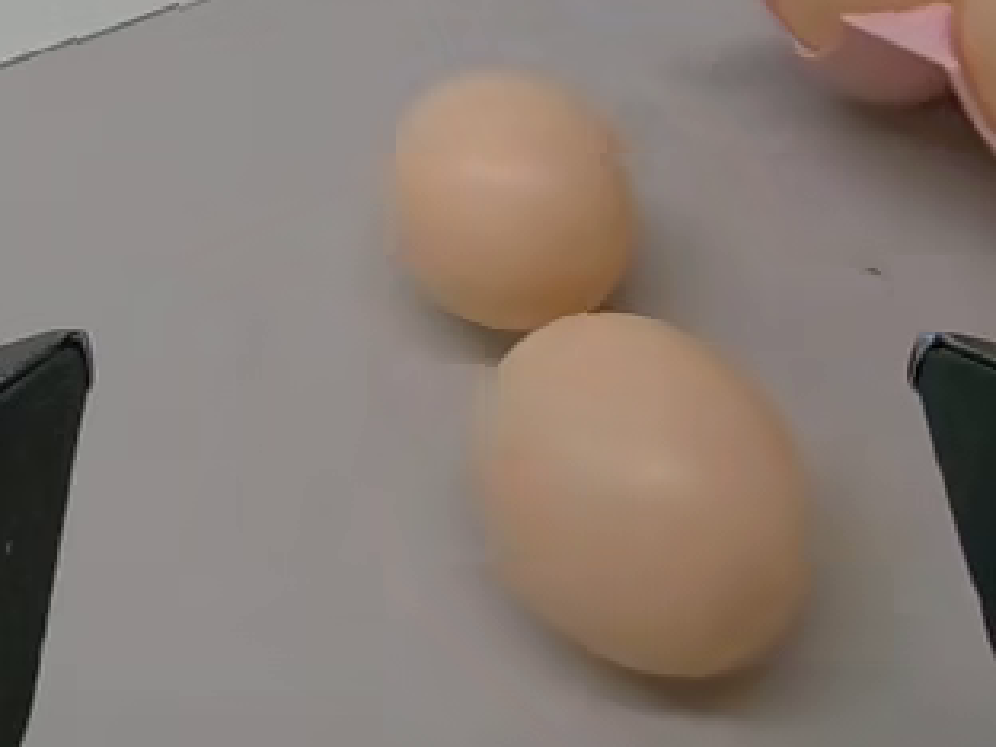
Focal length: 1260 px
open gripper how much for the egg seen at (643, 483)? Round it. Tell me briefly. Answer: About 4 centimeters.
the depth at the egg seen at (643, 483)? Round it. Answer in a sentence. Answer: The egg seen at (643, 483) sits about 14 centimeters away.
